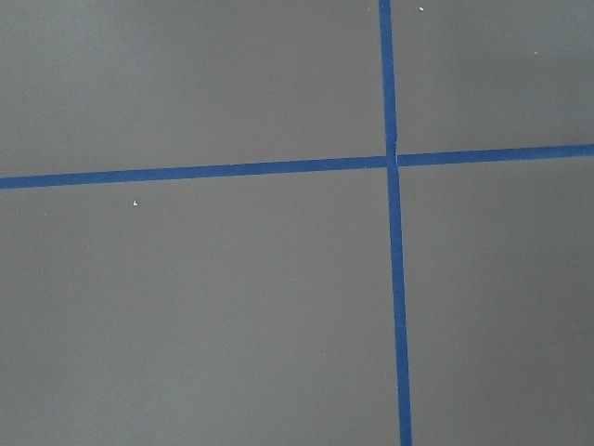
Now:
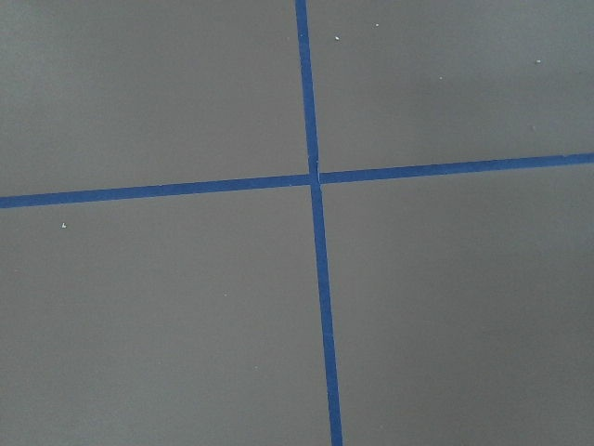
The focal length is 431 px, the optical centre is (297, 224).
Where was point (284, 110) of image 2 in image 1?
[362, 87]
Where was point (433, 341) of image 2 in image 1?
[515, 338]
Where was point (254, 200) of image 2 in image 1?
[327, 182]
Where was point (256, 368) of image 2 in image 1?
[324, 356]
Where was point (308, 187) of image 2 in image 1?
[385, 169]
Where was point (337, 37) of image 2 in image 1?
[421, 8]
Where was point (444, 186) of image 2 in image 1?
[534, 171]
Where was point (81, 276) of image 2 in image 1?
[151, 255]
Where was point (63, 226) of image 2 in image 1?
[134, 204]
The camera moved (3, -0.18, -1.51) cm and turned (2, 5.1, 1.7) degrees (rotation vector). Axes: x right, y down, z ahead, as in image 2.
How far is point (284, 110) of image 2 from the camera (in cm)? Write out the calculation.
Same point in image 1: (362, 87)
Lens distortion: small
Without the rotation = (362, 87) rotated by (-2, -5.1, -1.7) degrees = (319, 103)
Parallax in x = 319 - 284 = 35 px
Pixels from centre = 319 - 297 = 22 px
Depth = (focal length · move right - pixels from centre · move ahead) / parallax = (431 · 3 - 22 · (-1.51)) / 35 = (1293 - (-33.22)) / 35 = 1326.22 / 35 = 37.9 cm
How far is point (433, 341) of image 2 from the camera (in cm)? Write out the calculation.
Same point in image 1: (515, 338)
Lens distortion: small
Without the rotation = (515, 338) rotated by (-2, -5.1, -1.7) degrees = (474, 344)
Parallax in x = 474 - 433 = 41 px
Pixels from centre = 474 - 297 = 177 px
Depth = (focal length · move right - pixels from centre · move ahead) / parallax = (431 · 3 - 177 · (-1.51)) / 41 = (1293 - (-267.27)) / 41 = 1560.27 / 41 = 38.1 cm
